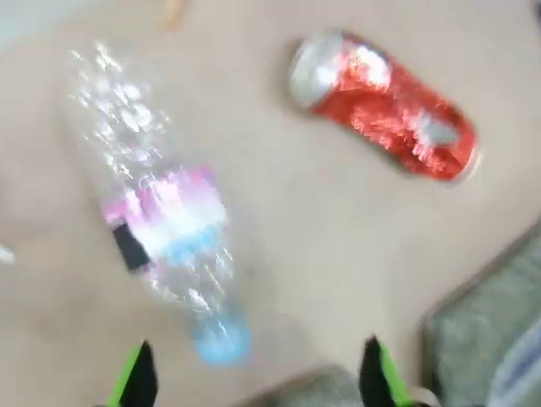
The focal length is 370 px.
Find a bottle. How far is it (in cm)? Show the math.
Location: (165, 213)
Opposite edges: (111, 227), (211, 180)
Size in pixels = √((211 - 111)² + (227 - 180)²) = 110 px
Physical size ≈ 5.0 cm
Depth = focal length × physical size / size in pixels = 370 × 5.0 / 110 = 16.8 cm
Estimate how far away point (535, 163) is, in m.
0.294
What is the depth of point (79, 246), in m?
0.201
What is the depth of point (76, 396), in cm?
21.7
